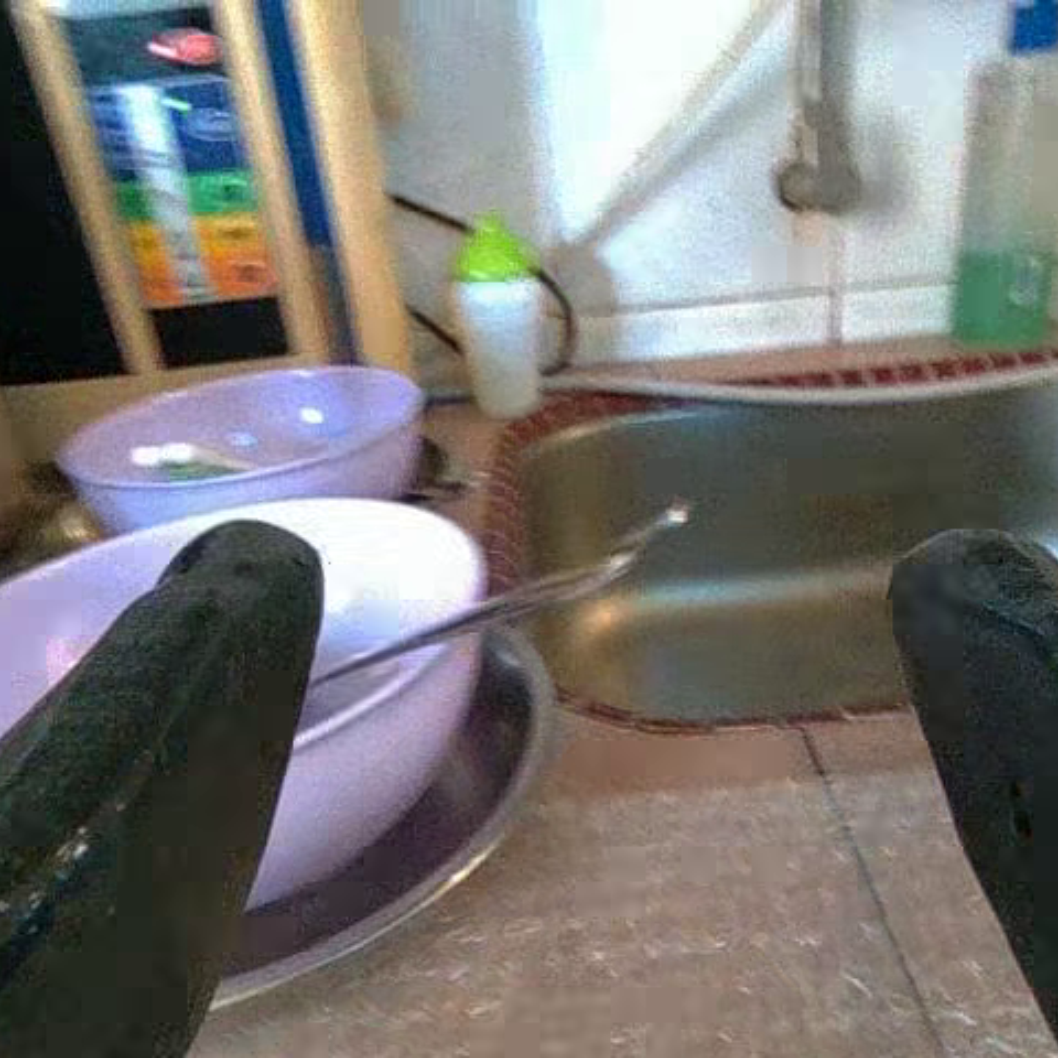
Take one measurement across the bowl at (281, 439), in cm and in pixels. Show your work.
Physical size: about 13.6 cm
Opposite edges: (61, 468), (419, 422)
Size in the image = sqrt((419 - 61)^2 + (468 - 422)^2) = 361 px
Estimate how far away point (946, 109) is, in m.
0.57
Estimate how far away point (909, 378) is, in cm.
55.5
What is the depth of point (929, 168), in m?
0.58
